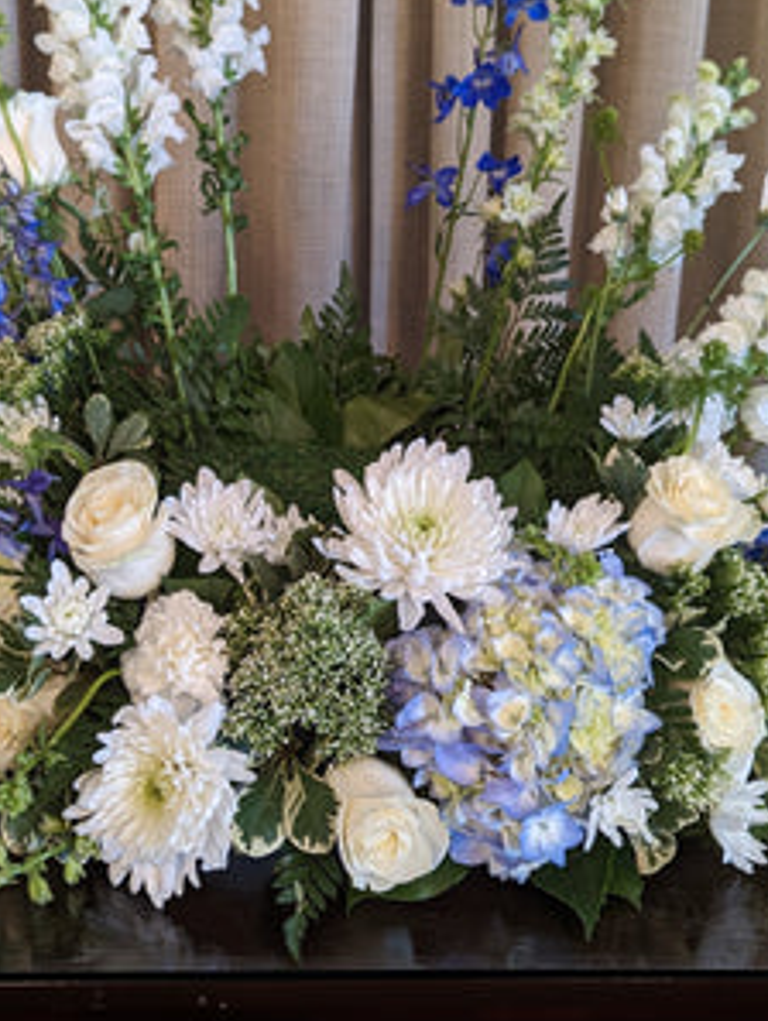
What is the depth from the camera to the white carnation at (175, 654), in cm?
64.9
